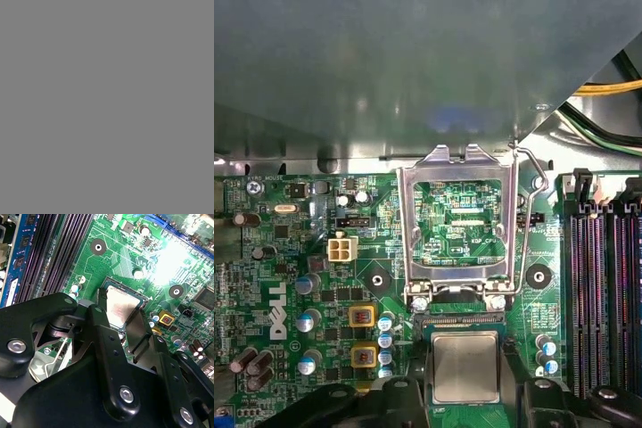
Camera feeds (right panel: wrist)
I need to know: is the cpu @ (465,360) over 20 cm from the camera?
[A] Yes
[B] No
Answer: [B]
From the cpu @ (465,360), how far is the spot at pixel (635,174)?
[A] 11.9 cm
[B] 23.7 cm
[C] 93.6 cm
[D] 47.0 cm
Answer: [A]
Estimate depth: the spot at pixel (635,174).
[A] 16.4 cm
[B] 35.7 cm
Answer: [A]
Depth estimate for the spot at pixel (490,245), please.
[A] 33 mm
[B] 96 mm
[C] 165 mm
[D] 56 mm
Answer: [C]
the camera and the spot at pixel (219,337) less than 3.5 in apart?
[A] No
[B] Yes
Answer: [A]
